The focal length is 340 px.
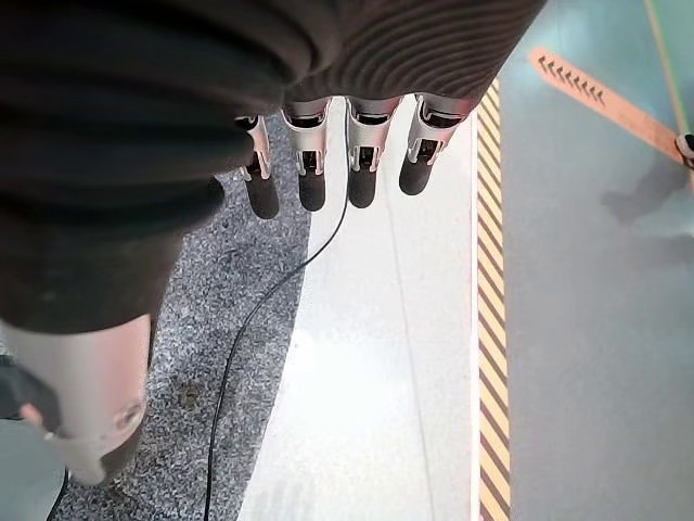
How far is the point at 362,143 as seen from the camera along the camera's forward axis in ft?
0.525

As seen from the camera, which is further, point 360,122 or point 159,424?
point 159,424

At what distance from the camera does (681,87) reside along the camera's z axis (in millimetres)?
1668

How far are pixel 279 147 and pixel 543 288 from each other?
787 mm

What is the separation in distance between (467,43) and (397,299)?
67.7 centimetres

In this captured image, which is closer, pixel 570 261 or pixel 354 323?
pixel 354 323

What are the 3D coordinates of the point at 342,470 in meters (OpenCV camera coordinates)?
(0.017, 0.330, 0.590)

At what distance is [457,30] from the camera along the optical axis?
7.0 cm

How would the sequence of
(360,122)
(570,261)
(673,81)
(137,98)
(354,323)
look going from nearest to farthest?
1. (137,98)
2. (360,122)
3. (354,323)
4. (570,261)
5. (673,81)

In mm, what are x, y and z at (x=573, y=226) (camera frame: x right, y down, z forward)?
(742, -158, 1066)

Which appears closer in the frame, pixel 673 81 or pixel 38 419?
pixel 38 419

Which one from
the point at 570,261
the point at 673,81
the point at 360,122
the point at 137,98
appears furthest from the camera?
the point at 673,81

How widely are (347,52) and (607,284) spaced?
1.288 meters

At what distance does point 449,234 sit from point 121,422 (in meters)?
0.860

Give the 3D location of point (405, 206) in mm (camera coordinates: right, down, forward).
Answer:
(173, -168, 815)

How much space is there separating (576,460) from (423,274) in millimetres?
584

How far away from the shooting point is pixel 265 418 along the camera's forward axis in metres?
0.555

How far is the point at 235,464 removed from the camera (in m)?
0.520

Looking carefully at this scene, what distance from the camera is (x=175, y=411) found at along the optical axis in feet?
1.645

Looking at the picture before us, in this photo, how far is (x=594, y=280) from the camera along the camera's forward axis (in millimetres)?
1035

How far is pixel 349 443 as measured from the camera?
0.608m

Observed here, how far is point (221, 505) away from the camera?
0.501 meters

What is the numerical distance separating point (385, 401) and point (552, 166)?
96.1 cm
